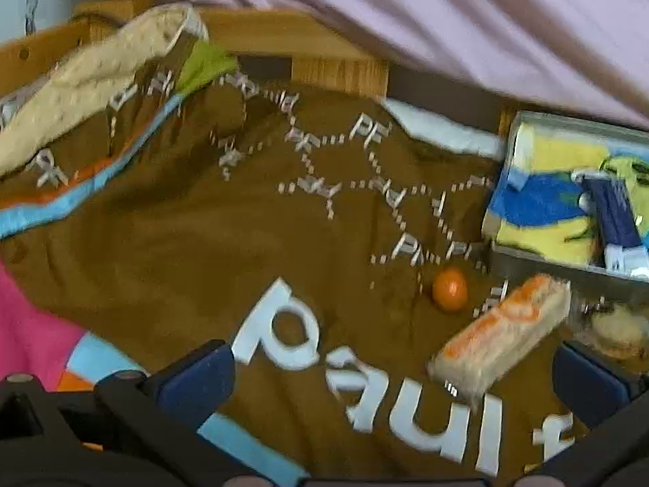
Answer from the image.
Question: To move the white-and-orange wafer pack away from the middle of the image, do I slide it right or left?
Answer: right

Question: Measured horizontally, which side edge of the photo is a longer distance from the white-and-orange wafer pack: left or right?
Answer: left

